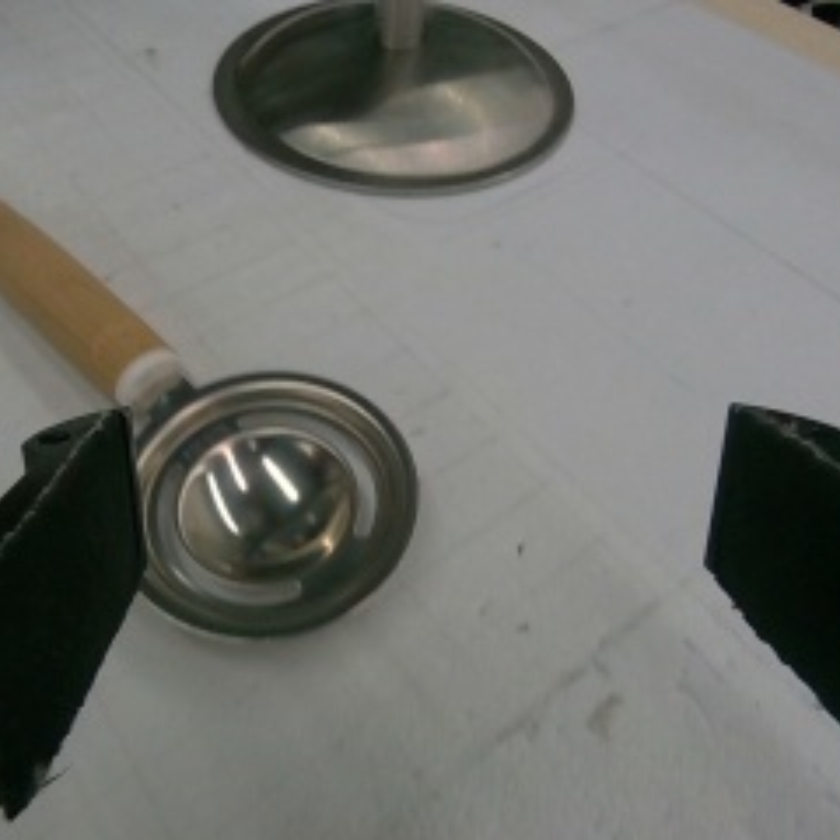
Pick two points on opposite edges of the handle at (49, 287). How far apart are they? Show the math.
Physical span: about 2.1 cm
Endpoints: (23, 314), (75, 262)
Span in pixels = sqrt((75 - 23)^2 + (314 - 262)^2) = 74 px
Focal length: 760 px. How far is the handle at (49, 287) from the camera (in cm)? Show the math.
Depth = focal length * physical span / span in pixels = 760 * 2.1 / 74 = 21.6 cm
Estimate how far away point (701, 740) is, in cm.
16.3
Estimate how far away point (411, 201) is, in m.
0.270
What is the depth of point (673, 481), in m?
0.203
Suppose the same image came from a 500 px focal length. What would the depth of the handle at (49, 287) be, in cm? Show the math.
Depth = focal length * physical span / span in pixels = 500 * 2.1 / 74 = 14.2 cm
